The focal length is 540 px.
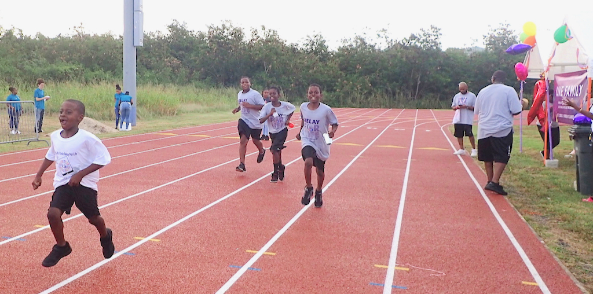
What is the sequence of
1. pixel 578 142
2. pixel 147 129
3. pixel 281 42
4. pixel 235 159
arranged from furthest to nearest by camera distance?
pixel 281 42 > pixel 147 129 > pixel 235 159 > pixel 578 142

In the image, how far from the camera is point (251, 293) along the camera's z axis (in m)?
3.97

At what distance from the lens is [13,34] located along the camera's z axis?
1742 inches

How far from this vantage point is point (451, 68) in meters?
48.4

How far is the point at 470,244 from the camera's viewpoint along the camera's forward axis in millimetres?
5387

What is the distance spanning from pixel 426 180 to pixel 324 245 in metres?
4.39

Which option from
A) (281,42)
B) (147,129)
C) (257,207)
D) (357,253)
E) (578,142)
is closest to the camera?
(357,253)

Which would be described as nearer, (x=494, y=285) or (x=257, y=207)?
(x=494, y=285)

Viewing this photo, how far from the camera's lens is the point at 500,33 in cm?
5475

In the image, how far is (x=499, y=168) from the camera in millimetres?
8031

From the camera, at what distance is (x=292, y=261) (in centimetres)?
472

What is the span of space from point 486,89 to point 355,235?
3834 mm

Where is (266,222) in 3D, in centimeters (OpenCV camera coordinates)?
(-34, 85, 606)

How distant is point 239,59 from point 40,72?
1701 cm

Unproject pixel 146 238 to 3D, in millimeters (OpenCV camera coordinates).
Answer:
(-1465, 898, 5297)

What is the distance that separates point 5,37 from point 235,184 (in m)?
42.9

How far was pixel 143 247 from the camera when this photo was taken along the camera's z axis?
502cm

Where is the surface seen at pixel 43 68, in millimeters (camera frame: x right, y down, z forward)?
(-18207, -5681, 38906)

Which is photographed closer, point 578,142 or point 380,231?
point 380,231

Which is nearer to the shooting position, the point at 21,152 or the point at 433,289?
the point at 433,289

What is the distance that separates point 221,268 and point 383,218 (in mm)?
2570

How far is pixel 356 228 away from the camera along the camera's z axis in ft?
19.4

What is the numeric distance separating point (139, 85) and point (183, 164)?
2600 centimetres
